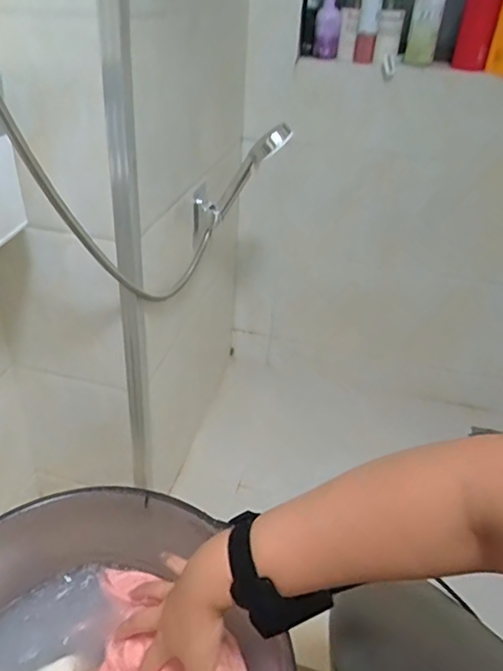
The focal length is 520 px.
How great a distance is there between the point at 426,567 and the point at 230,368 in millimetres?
1511

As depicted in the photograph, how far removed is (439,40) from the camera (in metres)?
1.400

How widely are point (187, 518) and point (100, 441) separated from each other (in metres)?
0.543

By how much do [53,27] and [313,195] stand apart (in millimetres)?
863

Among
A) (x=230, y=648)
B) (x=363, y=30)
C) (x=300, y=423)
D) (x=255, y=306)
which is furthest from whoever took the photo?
(x=300, y=423)

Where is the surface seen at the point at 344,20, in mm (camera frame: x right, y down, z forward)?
(248, -836, 1343)

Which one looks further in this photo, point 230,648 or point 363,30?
point 363,30

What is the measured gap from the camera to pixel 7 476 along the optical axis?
3.703ft

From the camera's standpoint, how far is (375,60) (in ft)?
4.485

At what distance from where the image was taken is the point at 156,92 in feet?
2.717

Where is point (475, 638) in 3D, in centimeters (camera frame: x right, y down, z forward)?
(22.4, 30.3, 55.6)

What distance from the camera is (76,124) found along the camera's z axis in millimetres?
703

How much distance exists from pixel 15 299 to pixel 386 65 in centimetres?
112.2

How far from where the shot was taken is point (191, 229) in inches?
42.82

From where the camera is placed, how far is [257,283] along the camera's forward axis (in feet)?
5.432

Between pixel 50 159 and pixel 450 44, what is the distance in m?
1.189

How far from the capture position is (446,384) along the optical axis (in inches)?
65.15

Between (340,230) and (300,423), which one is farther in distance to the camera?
(300,423)

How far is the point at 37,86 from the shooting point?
66.9 centimetres

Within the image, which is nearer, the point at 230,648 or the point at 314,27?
the point at 230,648

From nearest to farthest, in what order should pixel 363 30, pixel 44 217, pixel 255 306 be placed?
pixel 44 217 < pixel 363 30 < pixel 255 306

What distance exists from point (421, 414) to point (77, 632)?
1.386 metres

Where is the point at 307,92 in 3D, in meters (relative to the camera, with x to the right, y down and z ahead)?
(0.145, -0.631, 1.322)
